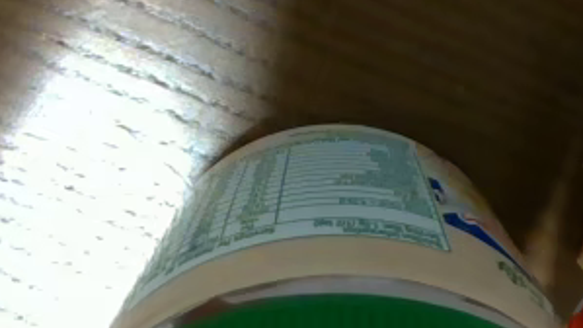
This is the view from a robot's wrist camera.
Depth-wise, point <550, 22> or point <484, 299>: which comes first? point <484, 299>
closer to camera: point <43, 323> or point <320, 262>? point <320, 262>
Distance of point <73, 194> from the lens? 12.3 centimetres
